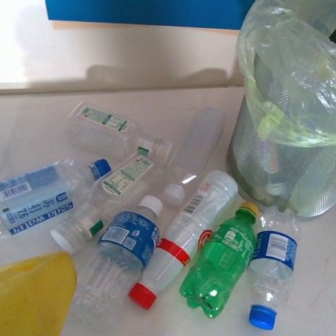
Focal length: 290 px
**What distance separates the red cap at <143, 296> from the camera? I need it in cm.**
32.7

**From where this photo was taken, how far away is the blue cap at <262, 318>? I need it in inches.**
13.2

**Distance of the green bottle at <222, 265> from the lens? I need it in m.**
0.346

